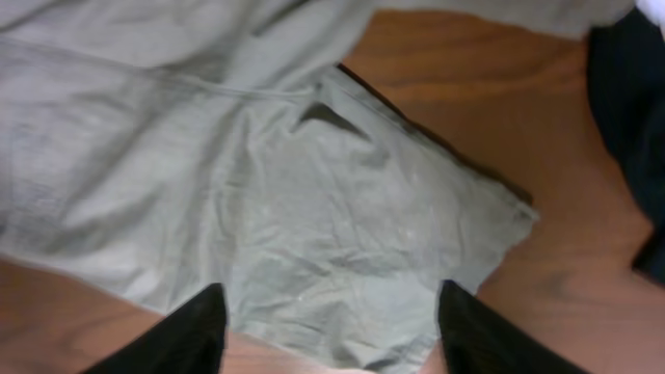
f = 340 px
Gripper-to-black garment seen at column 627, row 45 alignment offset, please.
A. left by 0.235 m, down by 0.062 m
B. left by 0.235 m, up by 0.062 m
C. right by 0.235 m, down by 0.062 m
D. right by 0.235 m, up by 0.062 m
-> D
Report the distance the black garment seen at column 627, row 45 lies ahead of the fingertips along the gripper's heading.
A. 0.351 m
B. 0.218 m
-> B
